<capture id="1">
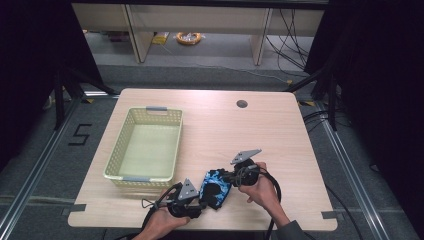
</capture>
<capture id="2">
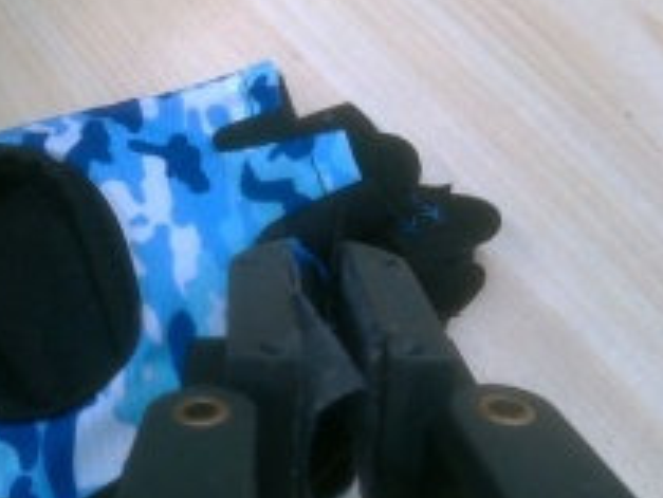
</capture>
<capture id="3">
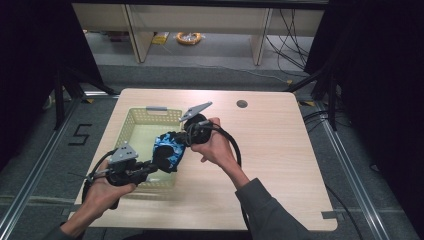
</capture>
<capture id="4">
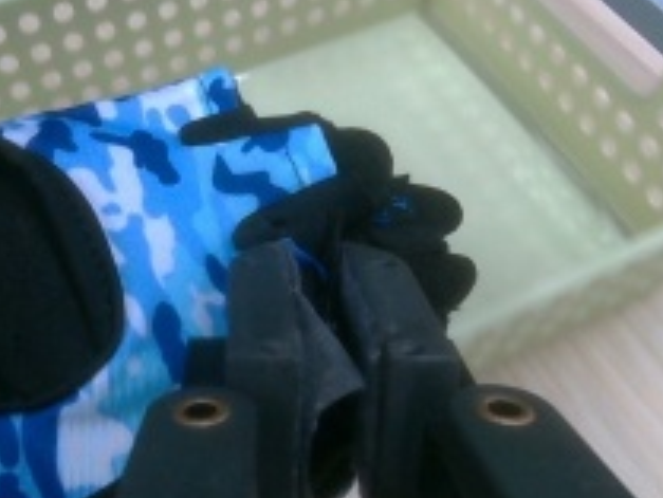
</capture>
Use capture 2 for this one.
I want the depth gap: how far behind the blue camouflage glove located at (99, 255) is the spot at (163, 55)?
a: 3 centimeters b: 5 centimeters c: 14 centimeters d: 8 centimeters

d: 8 centimeters

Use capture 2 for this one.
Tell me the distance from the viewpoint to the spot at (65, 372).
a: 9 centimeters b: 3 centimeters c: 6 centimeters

a: 9 centimeters

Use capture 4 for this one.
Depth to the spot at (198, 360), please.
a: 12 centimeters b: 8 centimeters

b: 8 centimeters

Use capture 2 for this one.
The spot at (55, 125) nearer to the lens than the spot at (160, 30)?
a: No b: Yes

b: Yes

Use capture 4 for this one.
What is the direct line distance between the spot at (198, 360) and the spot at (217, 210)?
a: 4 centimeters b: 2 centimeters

a: 4 centimeters

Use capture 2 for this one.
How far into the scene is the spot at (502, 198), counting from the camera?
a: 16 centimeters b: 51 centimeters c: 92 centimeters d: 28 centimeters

a: 16 centimeters

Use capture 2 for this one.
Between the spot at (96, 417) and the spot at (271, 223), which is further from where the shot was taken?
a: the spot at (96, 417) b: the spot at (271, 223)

b: the spot at (271, 223)

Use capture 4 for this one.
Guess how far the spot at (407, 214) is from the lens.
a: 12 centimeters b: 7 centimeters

a: 12 centimeters

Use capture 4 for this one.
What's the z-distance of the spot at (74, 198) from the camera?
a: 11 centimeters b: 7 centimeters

a: 11 centimeters

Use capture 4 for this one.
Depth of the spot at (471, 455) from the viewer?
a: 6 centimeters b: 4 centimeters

a: 6 centimeters

